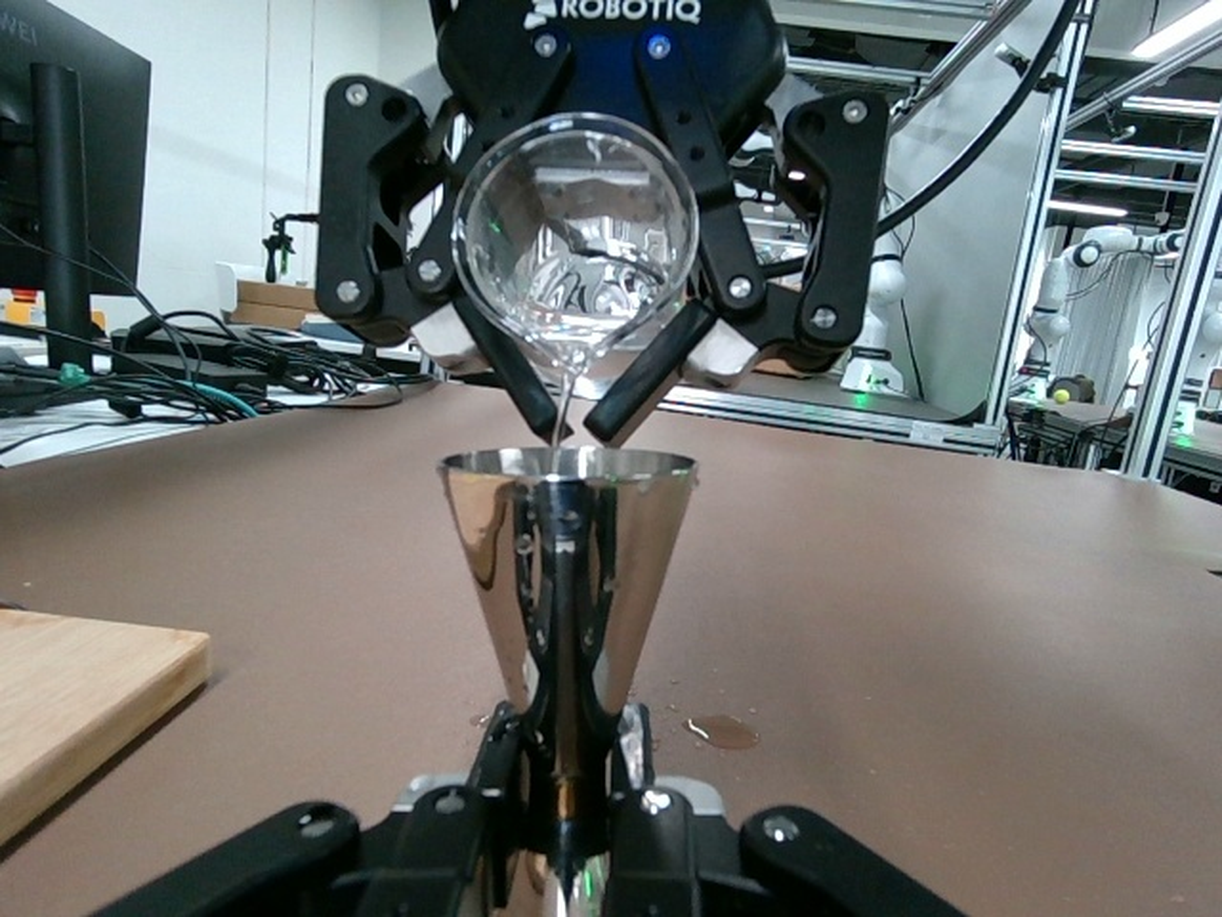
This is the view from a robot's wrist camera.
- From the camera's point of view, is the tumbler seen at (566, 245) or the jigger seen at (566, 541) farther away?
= tumbler
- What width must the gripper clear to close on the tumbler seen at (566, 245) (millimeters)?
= 55
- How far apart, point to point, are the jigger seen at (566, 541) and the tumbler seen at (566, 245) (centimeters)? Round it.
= 9
